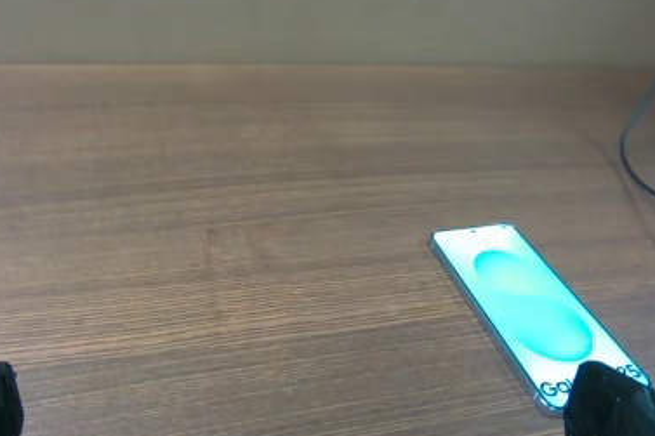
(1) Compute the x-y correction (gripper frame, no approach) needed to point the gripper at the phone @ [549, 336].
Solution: Right by 147 millimetres and down by 148 millimetres.
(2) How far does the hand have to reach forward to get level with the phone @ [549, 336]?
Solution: 188 millimetres.
